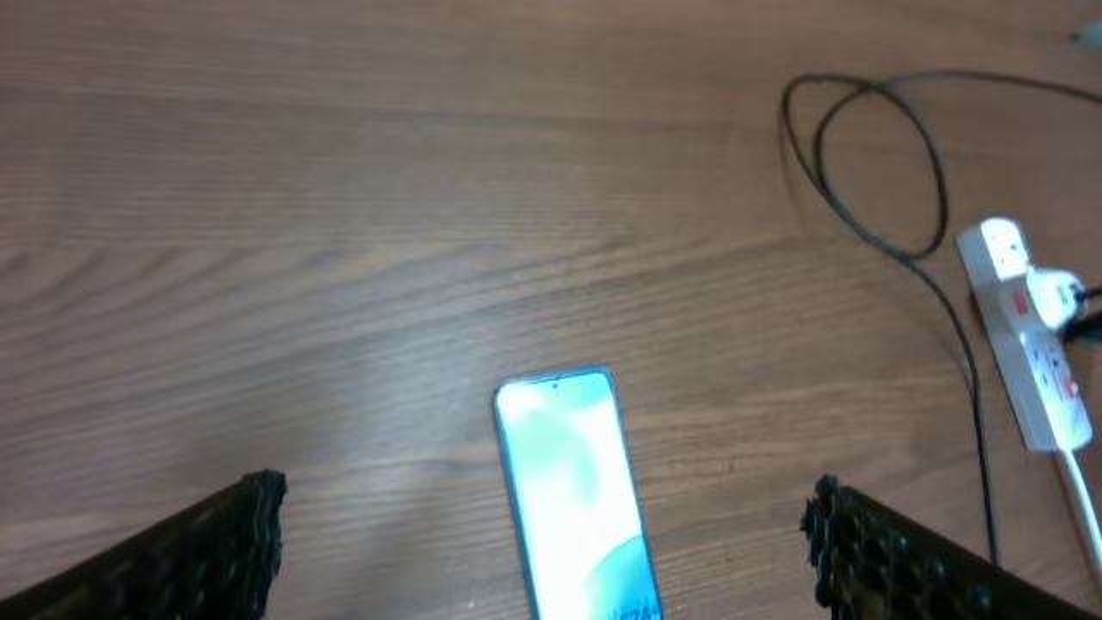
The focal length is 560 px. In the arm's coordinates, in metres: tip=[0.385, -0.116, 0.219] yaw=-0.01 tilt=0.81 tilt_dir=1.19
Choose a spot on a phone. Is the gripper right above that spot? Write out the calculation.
Phone: at (563, 450)
Where the gripper would land: (396, 484)
Offset right in the image ≈ 0.094 m
Offset up in the image ≈ 0.020 m
Image right, in the arm's axes = (cos(yaw), sin(yaw)) = (cos(-0.01), sin(-0.01)) = (1.000, -0.010)
Image up, in the arm's axes = (-sin(yaw), cos(yaw)) = (0.010, 1.000)
Move = offset right × image right + offset up × image up = 0.094 × (1.000, -0.010) + 0.020 × (0.010, 1.000) = (0.094, 0.019) m
Target = tip + move = (0.385, -0.116) + (0.094, 0.019) = (0.479, -0.097) m
Length of the move = √(0.094² + 0.019²) = 0.096 m
Lined up (within 0.02 m)? 0.096 ≥ 0.02, so no
